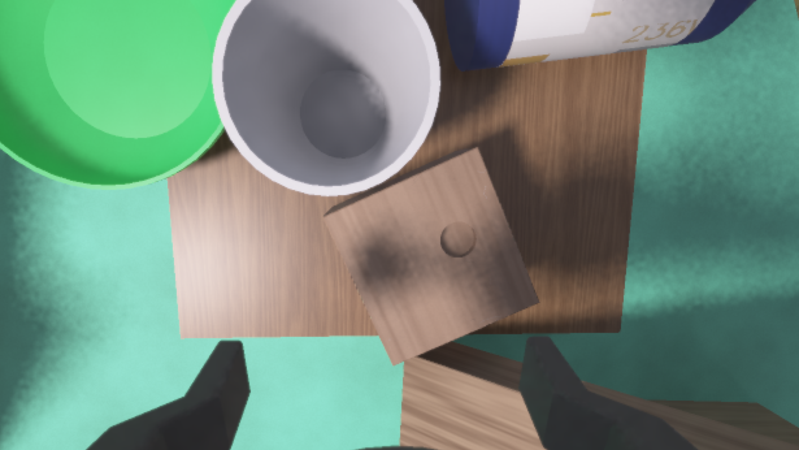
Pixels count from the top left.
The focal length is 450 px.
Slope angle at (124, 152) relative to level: 35 deg
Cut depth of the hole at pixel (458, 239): 0.5 centimetres
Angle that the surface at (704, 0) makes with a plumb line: 45 deg
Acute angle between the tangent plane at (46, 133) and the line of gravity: 46 deg
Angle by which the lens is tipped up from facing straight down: 8 deg
